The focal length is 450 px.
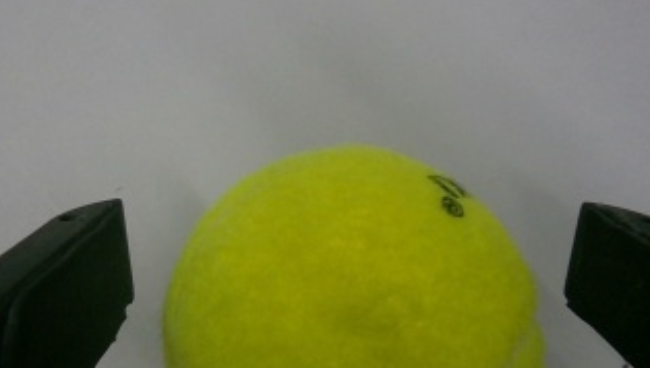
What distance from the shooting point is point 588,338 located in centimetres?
11.6

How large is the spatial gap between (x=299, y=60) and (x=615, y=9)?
104 millimetres

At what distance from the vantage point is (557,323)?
4.60 inches

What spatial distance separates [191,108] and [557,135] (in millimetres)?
108

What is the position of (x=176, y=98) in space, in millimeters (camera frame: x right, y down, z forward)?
(-45, -26, 134)

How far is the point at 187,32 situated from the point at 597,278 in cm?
12.8

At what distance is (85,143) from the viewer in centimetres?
12.9

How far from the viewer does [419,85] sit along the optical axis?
13.7cm

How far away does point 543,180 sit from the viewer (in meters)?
0.129

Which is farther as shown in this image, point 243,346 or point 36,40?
point 36,40

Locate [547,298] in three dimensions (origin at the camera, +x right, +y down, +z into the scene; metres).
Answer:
(0.058, 0.030, 0.119)

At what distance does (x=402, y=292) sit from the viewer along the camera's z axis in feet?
0.224

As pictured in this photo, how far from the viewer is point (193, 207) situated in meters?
0.124

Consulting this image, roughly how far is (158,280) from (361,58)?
88mm

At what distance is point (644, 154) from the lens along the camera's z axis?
0.434 feet

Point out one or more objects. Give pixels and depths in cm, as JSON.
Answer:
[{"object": "yellow ball", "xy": [352, 298], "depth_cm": 6.7}]
